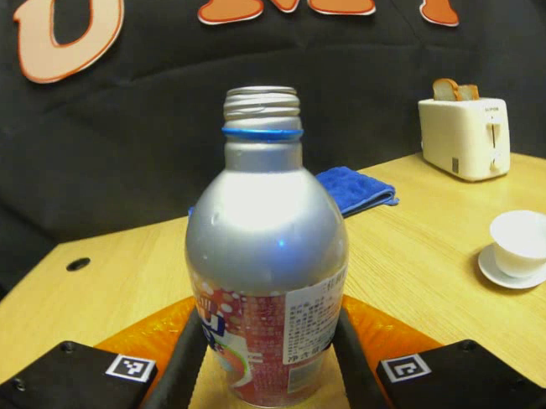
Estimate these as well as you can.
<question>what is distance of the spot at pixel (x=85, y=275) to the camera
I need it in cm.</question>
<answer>About 32.7 cm</answer>
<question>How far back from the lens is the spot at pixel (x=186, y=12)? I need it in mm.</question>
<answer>About 285 mm</answer>
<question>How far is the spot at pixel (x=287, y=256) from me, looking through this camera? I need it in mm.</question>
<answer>About 82 mm</answer>
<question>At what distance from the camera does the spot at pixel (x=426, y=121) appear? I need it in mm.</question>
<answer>About 459 mm</answer>
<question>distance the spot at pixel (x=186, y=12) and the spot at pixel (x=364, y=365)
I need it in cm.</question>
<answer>About 47.0 cm</answer>
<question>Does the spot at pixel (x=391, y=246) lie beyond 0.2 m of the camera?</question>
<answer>Yes</answer>
